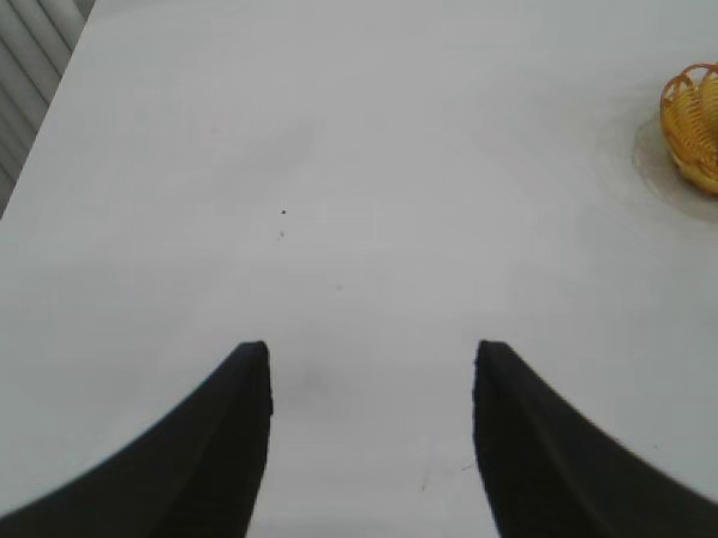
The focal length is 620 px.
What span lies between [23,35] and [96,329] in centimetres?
38.2

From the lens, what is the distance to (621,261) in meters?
0.399

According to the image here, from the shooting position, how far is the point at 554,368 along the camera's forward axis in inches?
14.23

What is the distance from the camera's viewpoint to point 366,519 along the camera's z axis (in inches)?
12.77

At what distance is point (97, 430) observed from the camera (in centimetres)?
35.9

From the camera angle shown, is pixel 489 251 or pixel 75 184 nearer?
pixel 489 251

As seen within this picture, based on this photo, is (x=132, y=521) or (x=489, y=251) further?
(x=489, y=251)

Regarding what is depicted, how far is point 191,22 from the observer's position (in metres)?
0.564

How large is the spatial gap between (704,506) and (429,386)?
29.2 centimetres

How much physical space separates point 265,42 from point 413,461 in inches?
15.03

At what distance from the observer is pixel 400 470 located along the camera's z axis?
0.336 metres

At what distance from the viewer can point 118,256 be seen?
424 mm

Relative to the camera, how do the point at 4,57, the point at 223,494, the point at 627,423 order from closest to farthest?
the point at 223,494 → the point at 627,423 → the point at 4,57

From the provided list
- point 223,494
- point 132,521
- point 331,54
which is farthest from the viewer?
point 331,54

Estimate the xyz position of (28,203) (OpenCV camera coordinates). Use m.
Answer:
(-0.239, -0.048, 0.456)

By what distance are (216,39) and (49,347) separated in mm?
305

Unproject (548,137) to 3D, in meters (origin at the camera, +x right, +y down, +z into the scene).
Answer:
(0.142, -0.099, 0.462)

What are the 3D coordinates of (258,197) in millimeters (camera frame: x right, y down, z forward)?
(-72, -51, 445)

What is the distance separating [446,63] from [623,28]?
160 mm

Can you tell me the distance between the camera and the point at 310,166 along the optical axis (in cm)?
45.9

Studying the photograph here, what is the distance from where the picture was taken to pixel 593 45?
20.35 inches

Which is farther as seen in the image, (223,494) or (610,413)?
(610,413)
